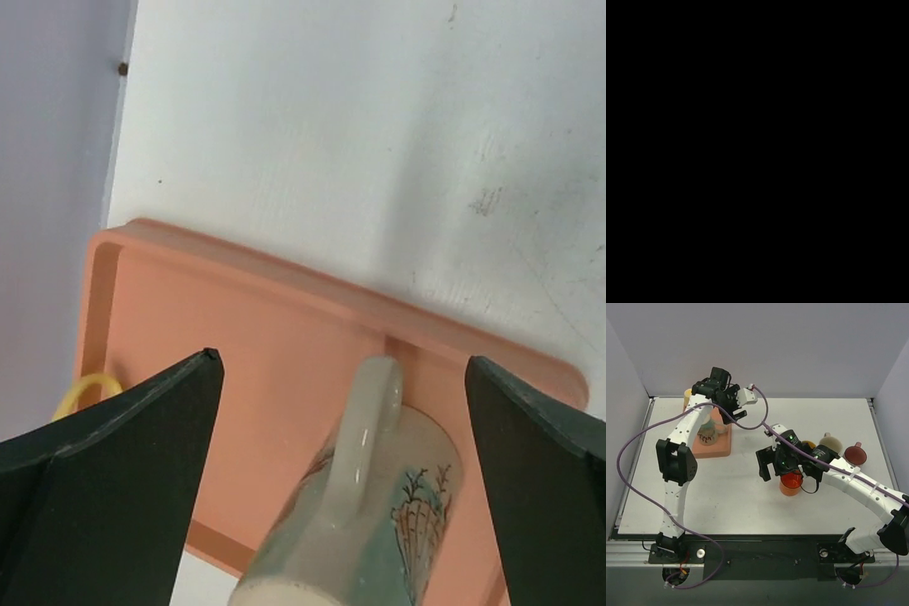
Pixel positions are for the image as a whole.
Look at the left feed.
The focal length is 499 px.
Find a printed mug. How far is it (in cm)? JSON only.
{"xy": [366, 518], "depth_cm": 21.7}
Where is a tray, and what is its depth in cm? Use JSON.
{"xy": [248, 329], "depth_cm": 33.5}
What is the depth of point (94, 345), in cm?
36.5
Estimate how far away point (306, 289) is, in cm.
29.8
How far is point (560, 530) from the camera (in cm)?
7.9
